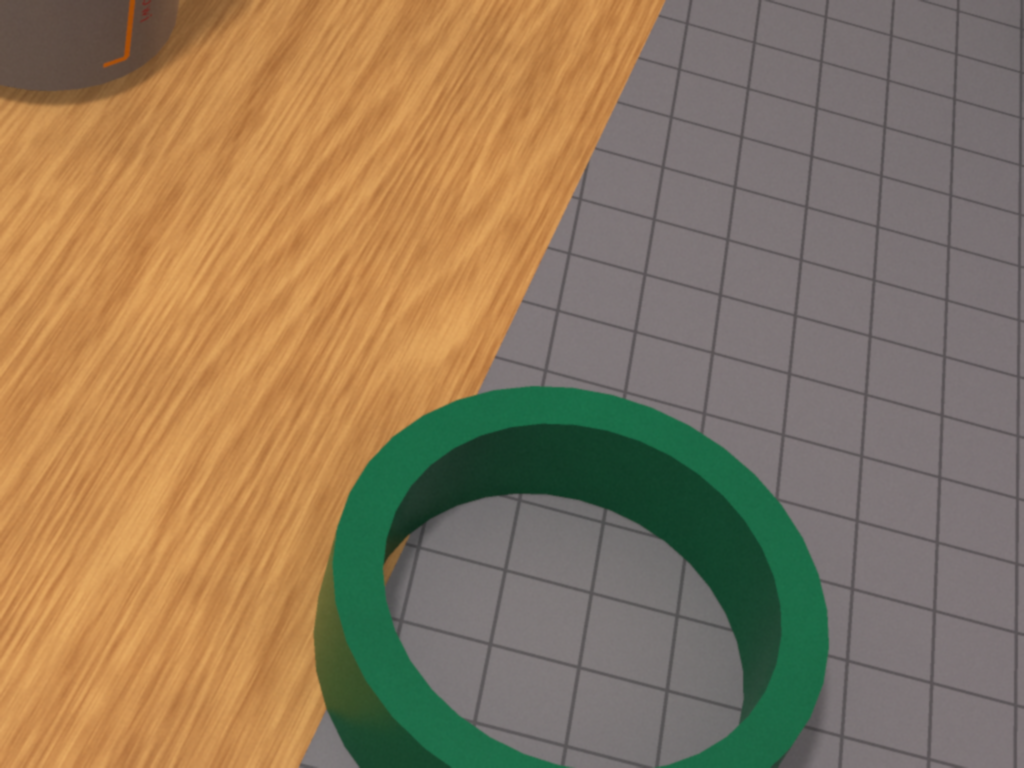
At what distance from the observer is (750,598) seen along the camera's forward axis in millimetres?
416

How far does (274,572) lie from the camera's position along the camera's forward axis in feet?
1.348

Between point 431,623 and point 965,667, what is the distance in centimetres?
11.0

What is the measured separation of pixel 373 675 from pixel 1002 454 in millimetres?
169

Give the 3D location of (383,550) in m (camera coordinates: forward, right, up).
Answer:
(0.390, -0.024, -0.031)

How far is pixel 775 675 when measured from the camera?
392mm

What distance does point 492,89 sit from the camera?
20.01 inches

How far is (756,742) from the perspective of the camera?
0.382 meters

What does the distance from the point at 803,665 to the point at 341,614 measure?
0.284 feet

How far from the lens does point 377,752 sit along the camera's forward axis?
1.246 ft

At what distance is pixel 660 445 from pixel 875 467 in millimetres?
65

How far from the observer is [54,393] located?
426 mm

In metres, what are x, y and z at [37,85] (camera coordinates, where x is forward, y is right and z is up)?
(0.467, -0.104, 0.065)

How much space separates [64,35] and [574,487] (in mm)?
147

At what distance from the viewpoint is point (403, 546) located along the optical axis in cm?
42.1

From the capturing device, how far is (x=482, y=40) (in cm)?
51.8

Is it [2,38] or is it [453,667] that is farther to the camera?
[2,38]

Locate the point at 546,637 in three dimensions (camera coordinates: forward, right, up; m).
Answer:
(0.415, 0.007, -0.049)

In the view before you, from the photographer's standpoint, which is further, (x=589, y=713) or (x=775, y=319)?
(x=775, y=319)

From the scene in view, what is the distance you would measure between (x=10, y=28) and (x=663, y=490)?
0.170 metres
